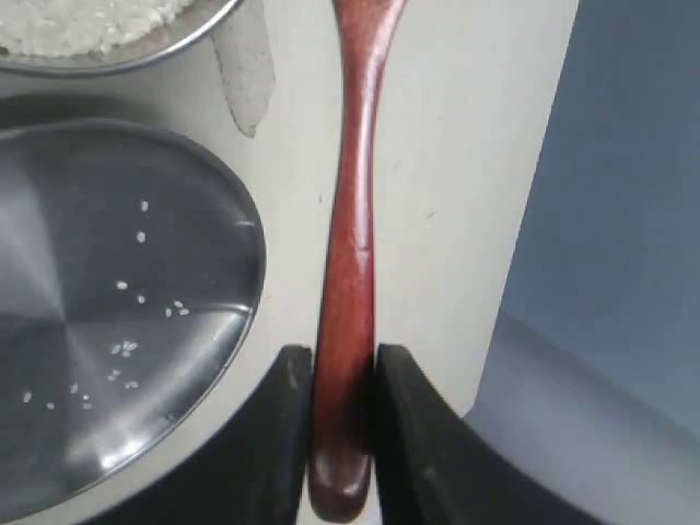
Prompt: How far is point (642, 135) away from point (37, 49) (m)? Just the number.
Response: 0.761

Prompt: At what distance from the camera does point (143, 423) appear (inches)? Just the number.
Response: 12.0

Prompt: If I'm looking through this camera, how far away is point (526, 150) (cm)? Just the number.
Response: 53.0

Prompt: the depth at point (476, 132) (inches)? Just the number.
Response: 17.5

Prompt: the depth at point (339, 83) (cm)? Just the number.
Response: 30.6

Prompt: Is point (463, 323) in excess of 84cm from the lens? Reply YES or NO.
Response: NO

